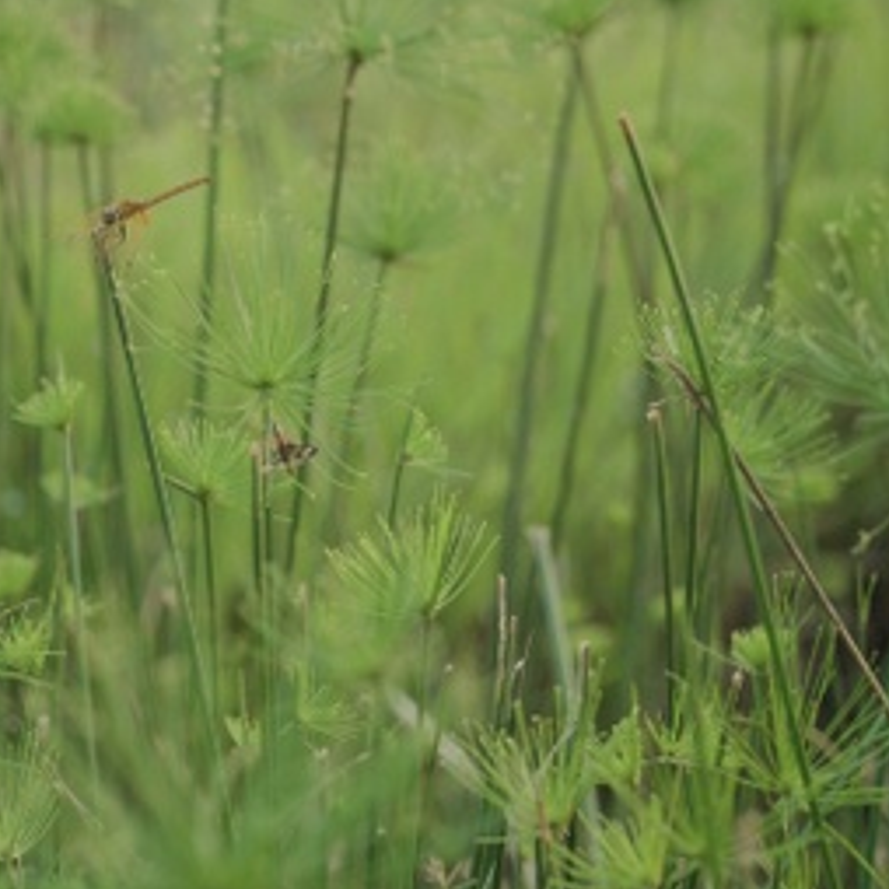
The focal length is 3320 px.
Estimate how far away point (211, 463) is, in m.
1.14
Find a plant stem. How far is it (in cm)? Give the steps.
Location: (159, 498)
Endpoints: (96, 246), (215, 750)
Span in pixels = √((215 − 96)² + (750 − 246)²) = 518 px
True span ≈ 17.2 cm
Distance from the camera = focal length × true span ÷ span in pixels = 3320 × 17.2 ÷ 518 = 110.2 cm
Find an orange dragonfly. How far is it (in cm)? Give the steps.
Location: (131, 211)
Endpoints: (89, 236), (204, 176)
Span in pixels = √((204 − 89)² + (236 − 176)²) = 130 px
True span ≈ 4.6 cm
Distance from the camera = focal length × true span ÷ span in pixels = 3320 × 4.6 ÷ 130 = 117.5 cm
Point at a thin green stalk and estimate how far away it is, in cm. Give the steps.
Location: (754, 488)
Endpoints: (621, 117), (817, 824)
Span in pixels = √((817 − 621)² + (824 − 117)²) = 734 px
True span ≈ 23.2 cm
Distance from the camera = focal length × true span ÷ span in pixels = 3320 × 23.2 ÷ 734 = 104.9 cm
